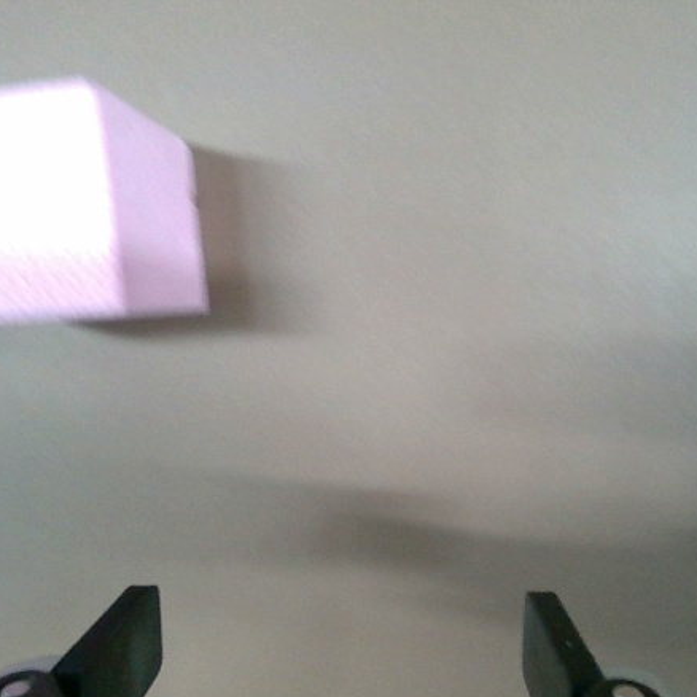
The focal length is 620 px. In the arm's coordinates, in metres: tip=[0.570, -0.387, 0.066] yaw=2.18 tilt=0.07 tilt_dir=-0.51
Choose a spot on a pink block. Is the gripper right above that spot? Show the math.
Pink block: pixel (46, 199)
Going straight down, the gripper lands at: (367, 529)
Gap right in the picture ≈ -0.077 m
Gap up in the picture ≈ 0.113 m
Picture right, in the arm's axes = (cos(yaw), sin(yaw)) = (cos(2.18), sin(2.18)) = (-0.572, 0.820)
Picture up, in the arm's axes = (-sin(yaw), cos(yaw)) = (-0.820, -0.572)
Move = gap right * picture right + gap up * picture up = -0.077 * (-0.572, 0.820) + 0.113 * (-0.820, -0.572) = (-0.049, -0.128) m
Target = tip + move = (0.570, -0.387) + (-0.049, -0.128) = (0.521, -0.515) m
Distance to move = sqrt((-0.049)^2 + (-0.128)^2) = 0.137 m
Lined up (within 0.02 m)? 0.137 >= 0.02, so no
